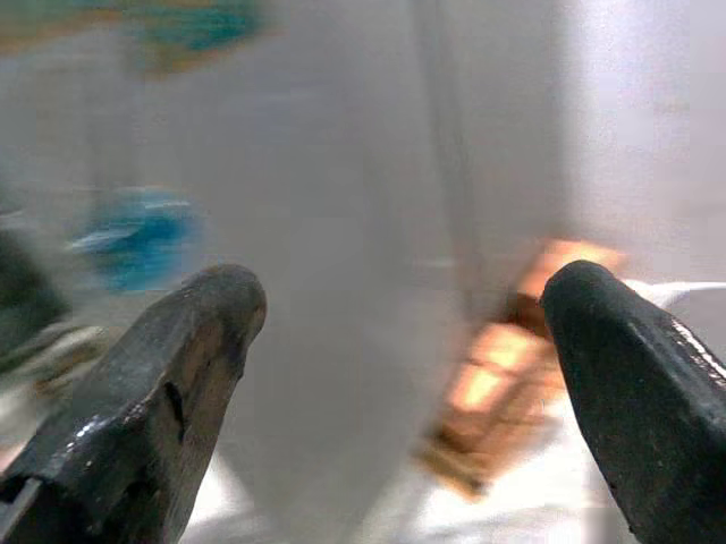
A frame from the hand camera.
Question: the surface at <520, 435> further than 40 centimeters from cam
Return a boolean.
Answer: True

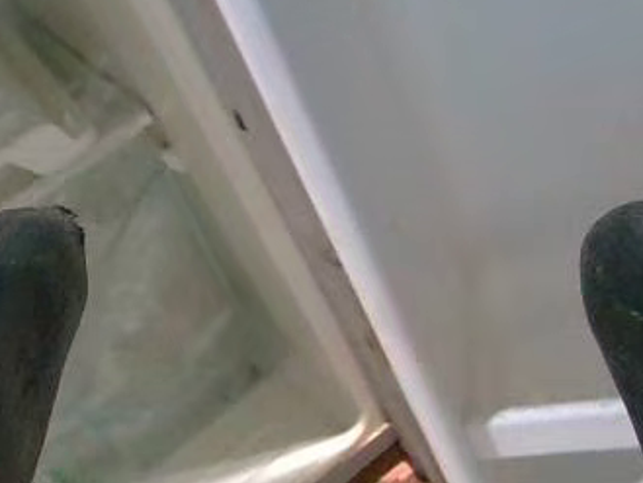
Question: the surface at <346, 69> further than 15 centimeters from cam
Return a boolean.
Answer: True

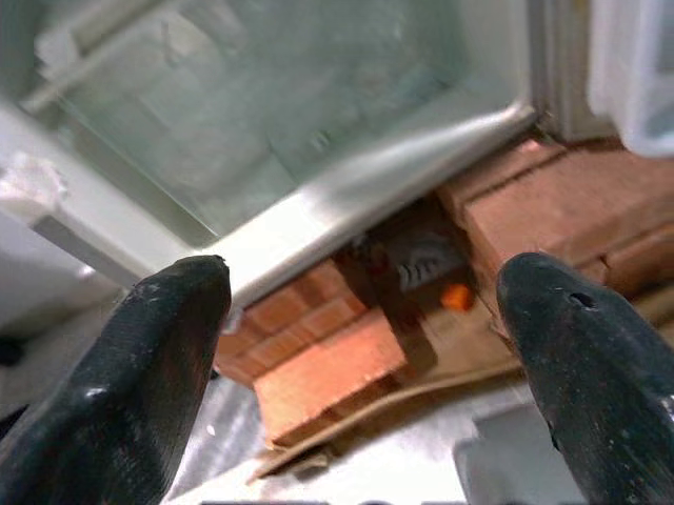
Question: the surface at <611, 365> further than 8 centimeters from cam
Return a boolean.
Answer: False

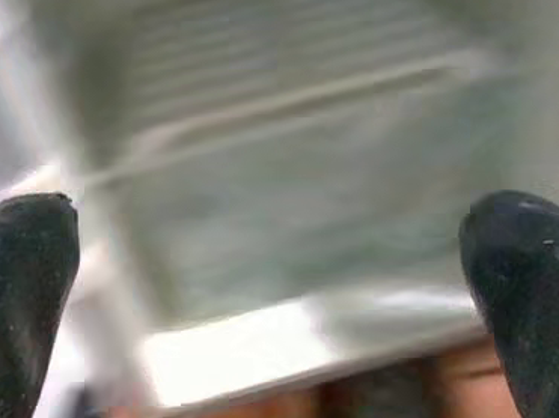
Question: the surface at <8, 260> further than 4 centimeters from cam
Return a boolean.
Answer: True

